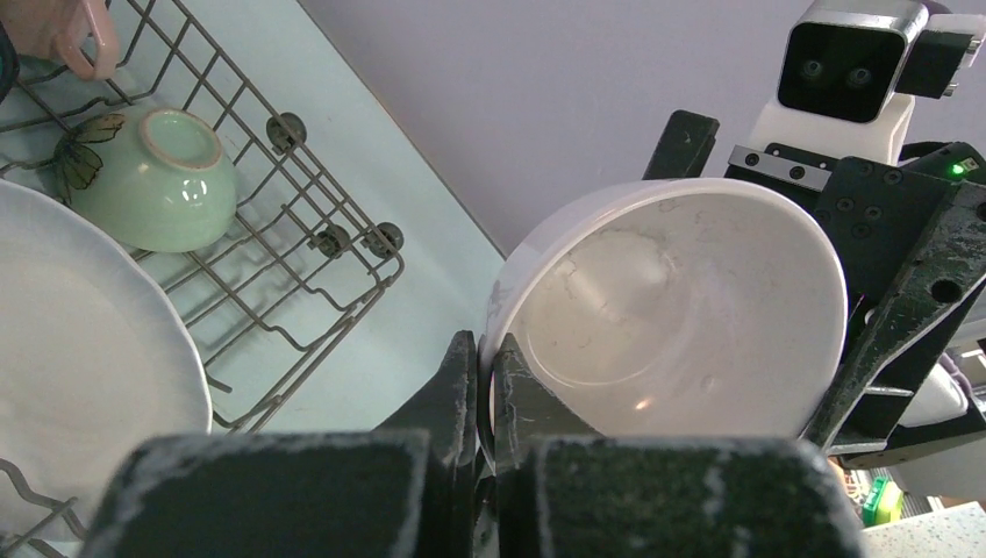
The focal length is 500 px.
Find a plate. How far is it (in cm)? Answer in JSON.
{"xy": [100, 365], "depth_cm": 22.9}
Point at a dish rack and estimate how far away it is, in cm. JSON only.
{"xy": [306, 258], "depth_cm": 47.3}
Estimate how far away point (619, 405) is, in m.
0.177
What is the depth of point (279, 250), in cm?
45.6
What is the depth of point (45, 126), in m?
0.354
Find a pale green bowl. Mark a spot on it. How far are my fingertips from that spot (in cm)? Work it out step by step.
Where the fingertips would meet: pixel (488, 339), depth ≈ 14.9 cm
Pale green bowl: pixel (145, 171), depth ≈ 33.6 cm
Forward = object depth − fingertip depth = 33.6 − 14.9 = 18.7 cm
Right of the fingertips ≈ -23.5 cm
Down from the fingertips ≈ -9.2 cm
Distance = √(forward² + right² + down²) = √(18.7² + (-23.5)² + (-9.2)²) = 31.4 cm
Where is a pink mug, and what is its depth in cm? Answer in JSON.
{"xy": [49, 26], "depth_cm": 34.1}
